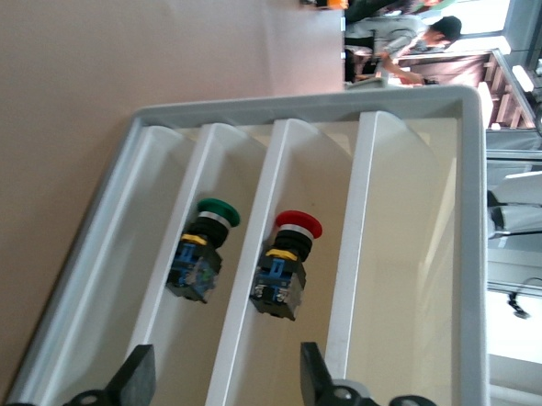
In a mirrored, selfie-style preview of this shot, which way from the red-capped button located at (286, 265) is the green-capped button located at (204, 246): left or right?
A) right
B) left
A) right
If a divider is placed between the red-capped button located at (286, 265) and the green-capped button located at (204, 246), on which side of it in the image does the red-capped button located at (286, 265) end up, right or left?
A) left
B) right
B) right
